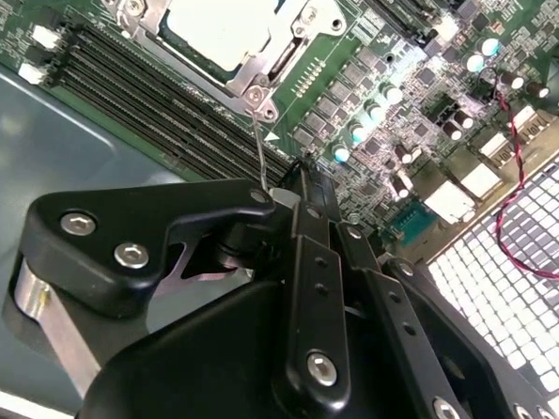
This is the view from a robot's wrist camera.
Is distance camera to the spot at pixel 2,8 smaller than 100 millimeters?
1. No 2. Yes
1. No
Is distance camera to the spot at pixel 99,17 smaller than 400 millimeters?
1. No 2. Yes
2. Yes
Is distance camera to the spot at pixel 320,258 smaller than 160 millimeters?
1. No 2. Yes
2. Yes
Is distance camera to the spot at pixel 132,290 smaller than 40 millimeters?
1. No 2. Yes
1. No
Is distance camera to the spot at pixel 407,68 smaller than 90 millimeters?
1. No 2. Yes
1. No
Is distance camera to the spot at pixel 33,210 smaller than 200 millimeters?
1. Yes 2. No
1. Yes
